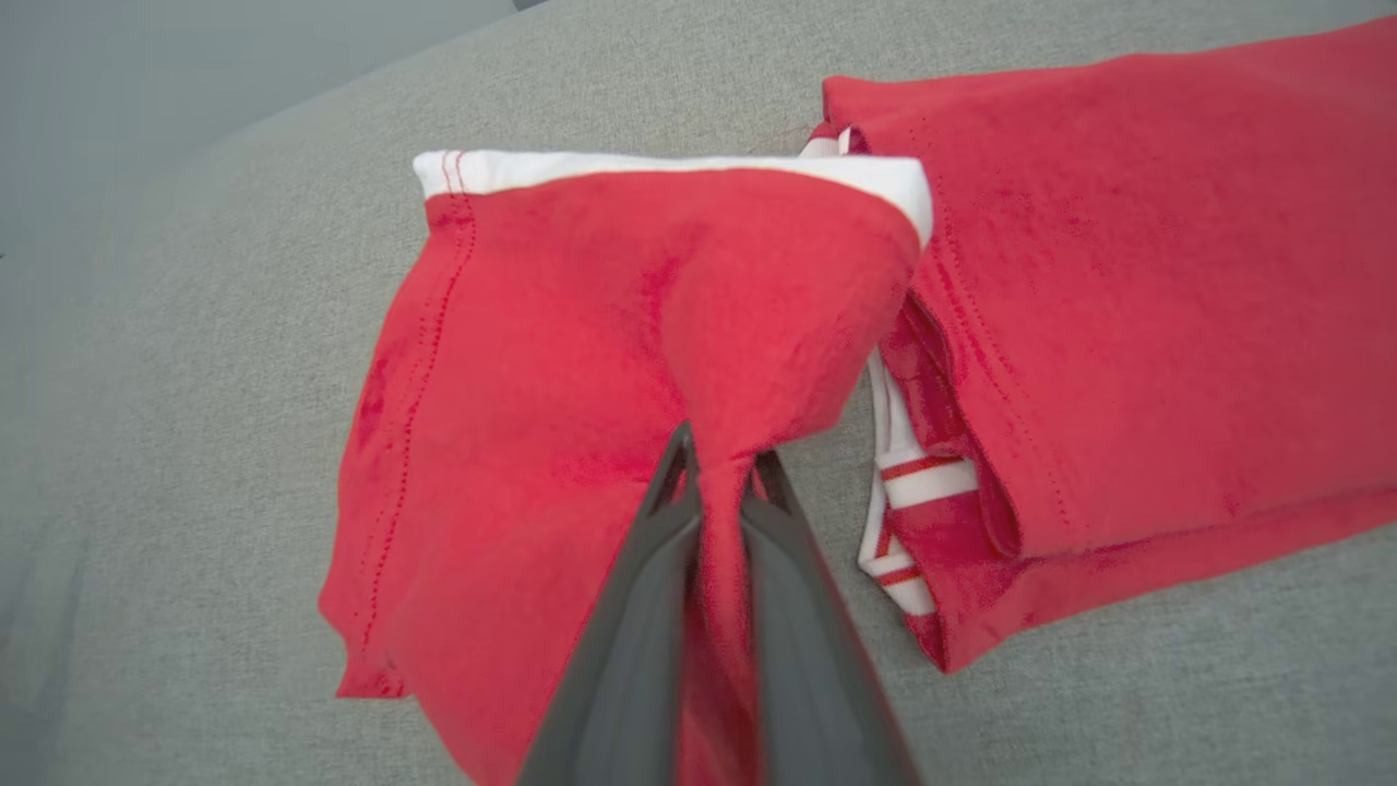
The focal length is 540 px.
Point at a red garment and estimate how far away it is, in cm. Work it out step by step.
Pixel: (1142, 342)
Edge pixels: (1111, 61), (1167, 585)
Span in the image = sqrt((1167 - 1111)**2 + (585 - 61)**2) = 527 px
Real span ~ 14.7 cm
Depth = focal length * real span / span in the image = 540 * 14.7 / 527 = 15.1 cm
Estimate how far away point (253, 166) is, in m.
0.316
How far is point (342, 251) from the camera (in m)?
0.256
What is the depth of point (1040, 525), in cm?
13.0
